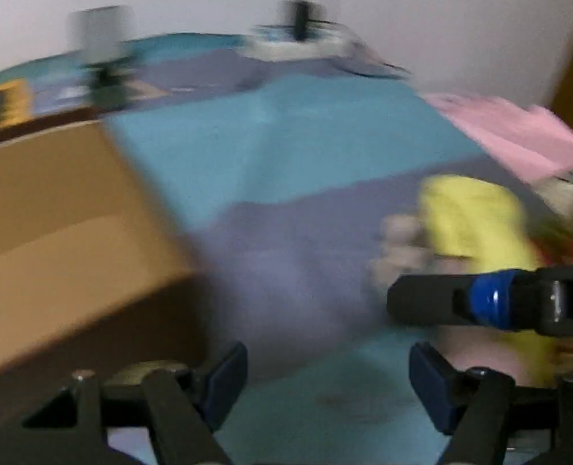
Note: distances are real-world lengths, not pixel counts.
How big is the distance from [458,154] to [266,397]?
0.398m

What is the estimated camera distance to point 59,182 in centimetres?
31.9

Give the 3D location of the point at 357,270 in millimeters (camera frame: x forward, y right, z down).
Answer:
(353, 59, 31)

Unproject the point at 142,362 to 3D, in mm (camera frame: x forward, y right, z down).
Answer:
(203, -75, 66)

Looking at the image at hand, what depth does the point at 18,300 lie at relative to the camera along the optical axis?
289 mm

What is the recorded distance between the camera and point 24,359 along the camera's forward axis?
0.493 feet

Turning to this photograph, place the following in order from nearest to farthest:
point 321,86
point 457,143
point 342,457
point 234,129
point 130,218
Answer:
point 342,457
point 130,218
point 234,129
point 457,143
point 321,86

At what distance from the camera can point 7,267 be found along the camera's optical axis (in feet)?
1.014

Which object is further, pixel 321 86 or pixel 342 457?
pixel 321 86

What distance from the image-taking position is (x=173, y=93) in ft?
1.793

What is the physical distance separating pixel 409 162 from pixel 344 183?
0.099 meters

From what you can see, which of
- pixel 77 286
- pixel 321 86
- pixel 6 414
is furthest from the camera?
pixel 321 86

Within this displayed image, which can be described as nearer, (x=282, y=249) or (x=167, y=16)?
(x=282, y=249)

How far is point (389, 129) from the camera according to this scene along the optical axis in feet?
1.734

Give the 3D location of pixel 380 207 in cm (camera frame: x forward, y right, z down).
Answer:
(41.7, 9.3, -2.6)

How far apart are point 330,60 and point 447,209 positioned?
1.550 ft

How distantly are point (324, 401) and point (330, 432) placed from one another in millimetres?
23

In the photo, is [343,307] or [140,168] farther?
[140,168]

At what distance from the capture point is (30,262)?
12.47 inches

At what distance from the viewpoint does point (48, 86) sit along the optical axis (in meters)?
0.548

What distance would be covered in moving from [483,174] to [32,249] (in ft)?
1.640

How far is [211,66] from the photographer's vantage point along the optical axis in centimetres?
61.5

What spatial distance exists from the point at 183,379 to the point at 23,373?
0.350 ft
